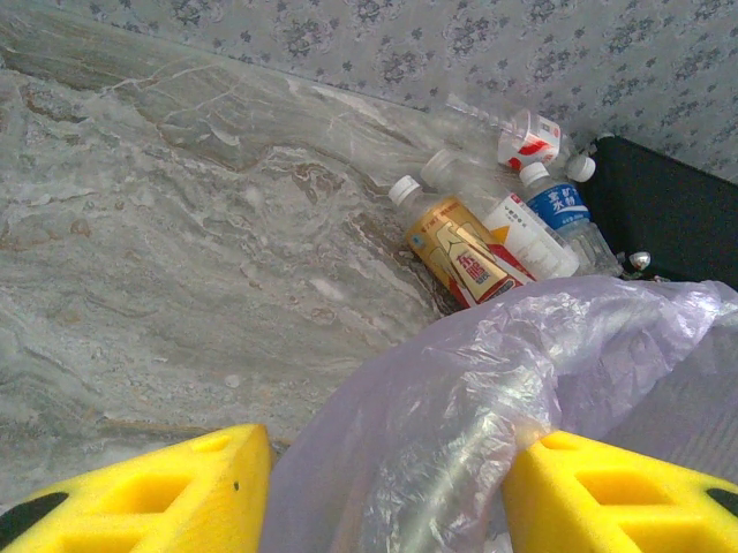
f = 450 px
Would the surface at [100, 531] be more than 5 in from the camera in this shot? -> No
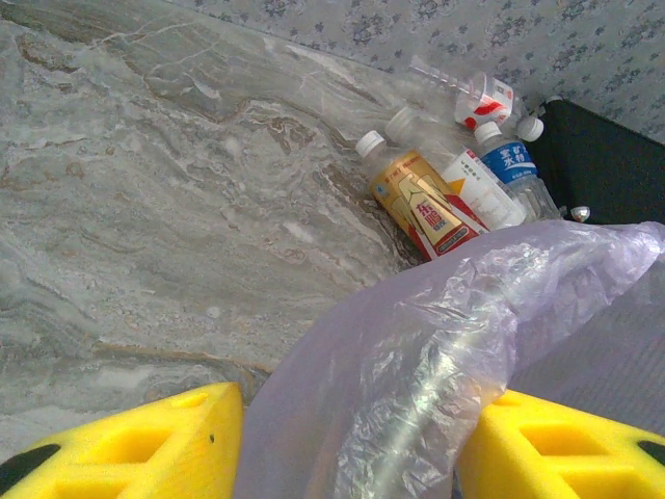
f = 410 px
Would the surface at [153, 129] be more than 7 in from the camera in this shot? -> Yes
